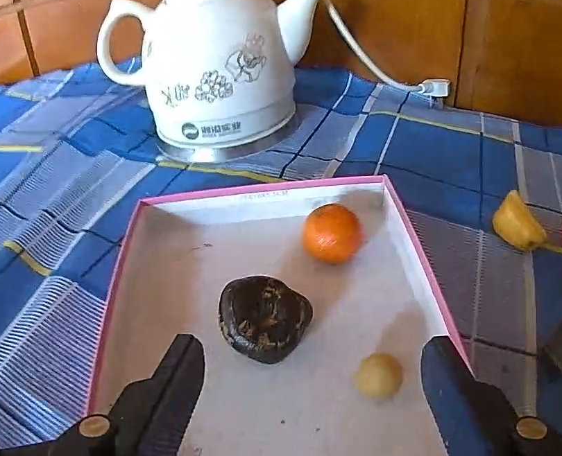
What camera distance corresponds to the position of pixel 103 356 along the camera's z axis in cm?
21.1

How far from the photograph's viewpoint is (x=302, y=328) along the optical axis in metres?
0.227

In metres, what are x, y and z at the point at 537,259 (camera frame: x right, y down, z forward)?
(0.191, 0.024, 0.278)

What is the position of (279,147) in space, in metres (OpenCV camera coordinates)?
(-0.001, -0.077, 0.404)

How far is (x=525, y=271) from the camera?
0.887ft

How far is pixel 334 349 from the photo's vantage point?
23.3 cm

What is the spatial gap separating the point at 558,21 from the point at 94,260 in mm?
524

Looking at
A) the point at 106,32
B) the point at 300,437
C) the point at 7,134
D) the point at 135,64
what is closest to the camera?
the point at 300,437

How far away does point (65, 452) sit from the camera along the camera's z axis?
0.219 feet

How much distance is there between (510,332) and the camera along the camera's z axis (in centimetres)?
23.4

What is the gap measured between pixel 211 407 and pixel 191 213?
152 millimetres

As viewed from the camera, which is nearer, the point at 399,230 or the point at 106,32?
the point at 399,230

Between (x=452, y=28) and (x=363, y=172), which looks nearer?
(x=363, y=172)

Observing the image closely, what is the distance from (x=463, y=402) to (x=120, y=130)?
46.0 centimetres

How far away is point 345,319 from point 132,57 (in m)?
0.571

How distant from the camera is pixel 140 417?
82 mm

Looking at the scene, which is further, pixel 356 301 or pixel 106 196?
pixel 106 196

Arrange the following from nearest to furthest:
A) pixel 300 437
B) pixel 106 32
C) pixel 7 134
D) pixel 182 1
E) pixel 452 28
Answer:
pixel 300 437 < pixel 182 1 < pixel 106 32 < pixel 452 28 < pixel 7 134

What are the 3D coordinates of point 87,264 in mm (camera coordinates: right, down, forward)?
(-145, 27, 296)

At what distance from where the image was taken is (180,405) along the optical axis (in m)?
0.096

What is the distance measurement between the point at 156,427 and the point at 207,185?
295mm

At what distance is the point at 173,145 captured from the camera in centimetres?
40.6
